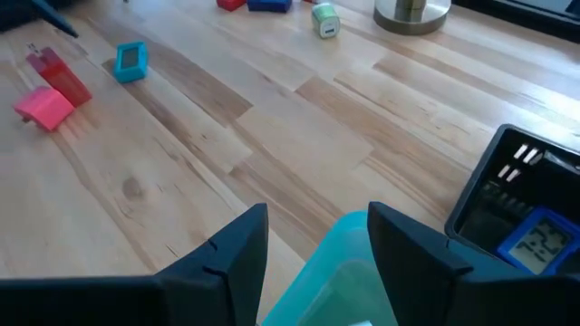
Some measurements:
Input: which one is more distant the blue clock at pixel 535,244 or pixel 482,263
Output: blue clock at pixel 535,244
Input: For this image, determine the depth of pixel 529,214. Give it in centimeters.
Output: 22.6
Input: How far from the camera would you say the translucent green tray at pixel 344,271 is in centimeters?
Output: 22.5
